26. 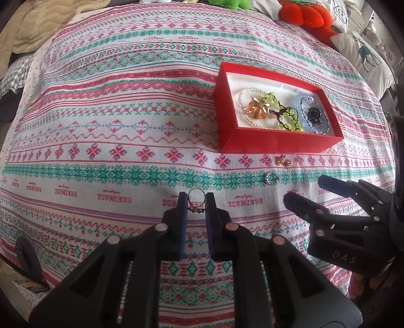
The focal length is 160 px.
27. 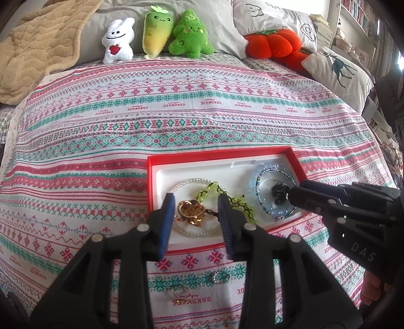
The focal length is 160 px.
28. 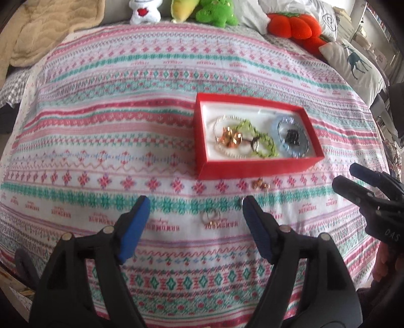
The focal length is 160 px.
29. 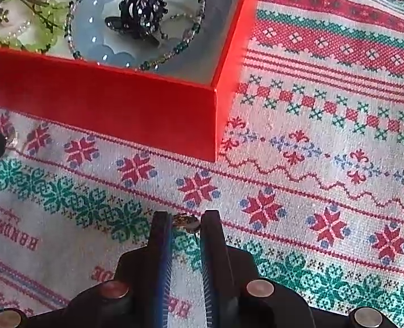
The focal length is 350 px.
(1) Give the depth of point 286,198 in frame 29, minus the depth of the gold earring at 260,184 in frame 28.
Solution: -5.4 centimetres
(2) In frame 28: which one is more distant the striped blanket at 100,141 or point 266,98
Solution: point 266,98
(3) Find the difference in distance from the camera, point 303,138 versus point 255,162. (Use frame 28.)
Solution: 3.8 centimetres
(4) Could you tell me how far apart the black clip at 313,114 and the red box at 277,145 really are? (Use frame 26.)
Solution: 7.8 centimetres
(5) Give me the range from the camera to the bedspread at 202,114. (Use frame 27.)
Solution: 27.0 centimetres
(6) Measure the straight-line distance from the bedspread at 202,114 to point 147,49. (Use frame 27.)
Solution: 36.5 centimetres
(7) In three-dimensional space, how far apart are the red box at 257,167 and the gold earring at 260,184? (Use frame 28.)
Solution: 4.4 centimetres
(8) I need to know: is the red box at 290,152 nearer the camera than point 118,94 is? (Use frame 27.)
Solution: yes
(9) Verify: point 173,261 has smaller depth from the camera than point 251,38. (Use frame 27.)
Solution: yes
